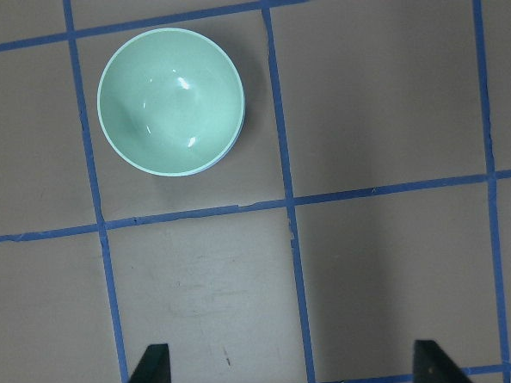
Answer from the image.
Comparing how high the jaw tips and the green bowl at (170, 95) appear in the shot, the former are lower.
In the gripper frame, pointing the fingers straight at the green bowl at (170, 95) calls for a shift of 11.8 centimeters left and 15.5 centimeters up.
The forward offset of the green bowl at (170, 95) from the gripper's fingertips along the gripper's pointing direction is 33.2 centimeters.
